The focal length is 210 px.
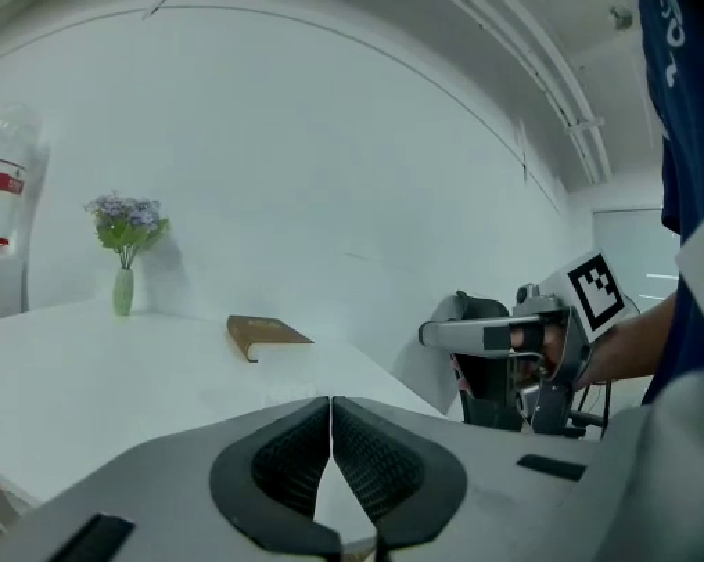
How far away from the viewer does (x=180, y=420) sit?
6.83 inches

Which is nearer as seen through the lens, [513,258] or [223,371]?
[223,371]

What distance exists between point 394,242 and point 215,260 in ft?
2.181

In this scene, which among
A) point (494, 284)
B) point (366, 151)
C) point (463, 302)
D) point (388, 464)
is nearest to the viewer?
point (388, 464)

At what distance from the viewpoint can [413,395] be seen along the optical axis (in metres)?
0.422

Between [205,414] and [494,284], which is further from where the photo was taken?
[494,284]

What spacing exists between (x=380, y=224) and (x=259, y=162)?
1.629ft

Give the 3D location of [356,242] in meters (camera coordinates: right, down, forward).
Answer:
(0.019, -0.143, 0.781)

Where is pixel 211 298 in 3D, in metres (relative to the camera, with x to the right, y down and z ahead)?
(-0.451, 0.051, 0.584)

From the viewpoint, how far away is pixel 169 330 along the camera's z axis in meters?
0.416

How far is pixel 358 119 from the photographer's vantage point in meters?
0.768

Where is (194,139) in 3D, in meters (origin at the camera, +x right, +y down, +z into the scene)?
(-0.517, -0.501, 0.529)

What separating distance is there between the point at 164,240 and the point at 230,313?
32.9 cm

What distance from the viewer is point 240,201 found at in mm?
609

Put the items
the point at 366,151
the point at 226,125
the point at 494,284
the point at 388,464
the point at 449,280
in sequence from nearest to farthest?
the point at 388,464
the point at 226,125
the point at 366,151
the point at 449,280
the point at 494,284

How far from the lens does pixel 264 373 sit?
0.367 meters

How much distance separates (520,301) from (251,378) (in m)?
0.424

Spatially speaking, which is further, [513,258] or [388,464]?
[513,258]

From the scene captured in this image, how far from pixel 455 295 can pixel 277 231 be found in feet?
2.878

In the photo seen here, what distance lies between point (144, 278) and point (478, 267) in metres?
1.493

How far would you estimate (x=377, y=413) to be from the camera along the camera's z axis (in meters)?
0.084

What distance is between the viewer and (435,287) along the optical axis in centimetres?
95.8

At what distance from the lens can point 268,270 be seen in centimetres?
65.6
